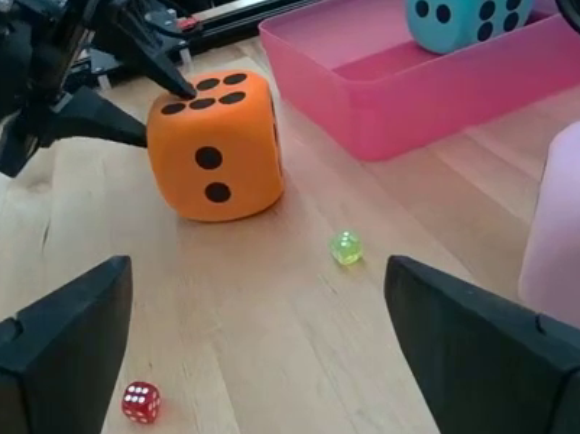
Width of the small red die please. Answer in metres. I'd say 0.018 m.
How long would a straight line from the small red die @ [141, 402] to the pink tray @ [391, 96] be in metres? Roughly 0.239 m in a straight line.
ok so the small red die and the pink tray, which one is further away from the camera in this shot The pink tray, it's more distant.
